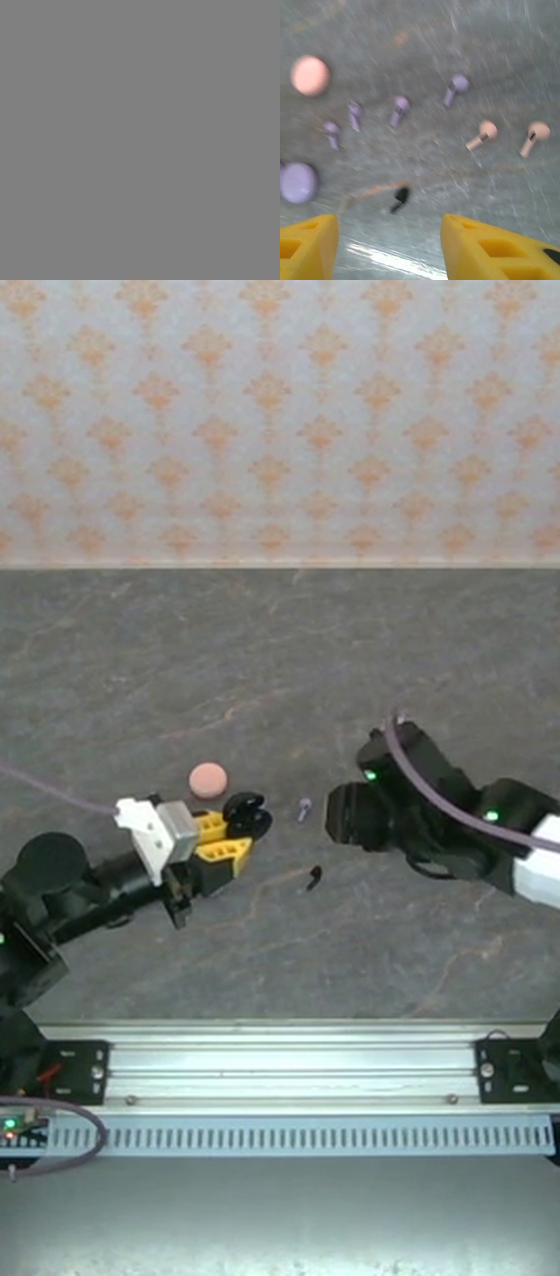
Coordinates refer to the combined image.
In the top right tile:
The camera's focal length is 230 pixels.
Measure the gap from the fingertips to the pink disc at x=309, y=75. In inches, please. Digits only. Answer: 9.7
